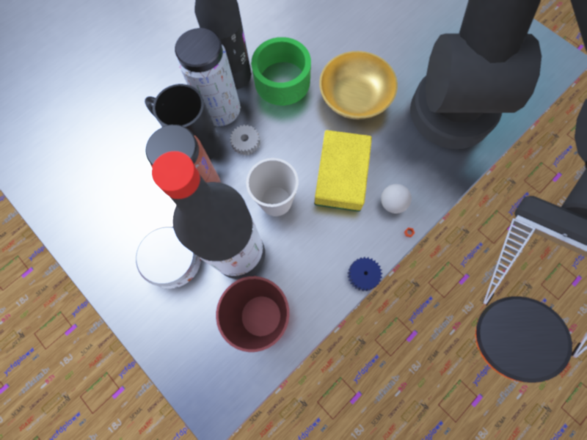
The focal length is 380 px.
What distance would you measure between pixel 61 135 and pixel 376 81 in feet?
1.711

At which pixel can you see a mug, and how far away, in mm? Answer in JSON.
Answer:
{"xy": [184, 111], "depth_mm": 565}

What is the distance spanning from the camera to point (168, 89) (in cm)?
51.1

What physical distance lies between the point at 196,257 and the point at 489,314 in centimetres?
36.7

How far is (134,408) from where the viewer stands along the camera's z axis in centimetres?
121.2

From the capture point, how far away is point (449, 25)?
66.0cm

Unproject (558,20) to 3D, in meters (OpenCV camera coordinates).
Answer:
(1.126, -0.846, 1.601)

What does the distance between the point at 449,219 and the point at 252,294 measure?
1.064 m

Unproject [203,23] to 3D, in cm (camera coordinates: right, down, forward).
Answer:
(-11.9, -26.1, 50.1)

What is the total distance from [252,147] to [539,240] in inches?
47.96

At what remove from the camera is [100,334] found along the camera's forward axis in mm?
1278

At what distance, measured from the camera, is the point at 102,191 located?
58.5cm

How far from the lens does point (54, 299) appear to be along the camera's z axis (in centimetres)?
131.3

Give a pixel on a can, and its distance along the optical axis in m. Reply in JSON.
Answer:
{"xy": [523, 339], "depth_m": 0.382}

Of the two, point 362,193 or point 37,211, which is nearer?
point 362,193

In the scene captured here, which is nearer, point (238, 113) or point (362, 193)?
point (362, 193)

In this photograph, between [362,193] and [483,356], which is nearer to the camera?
[483,356]

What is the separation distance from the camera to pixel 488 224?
1360mm

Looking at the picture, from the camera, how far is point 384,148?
1.956ft
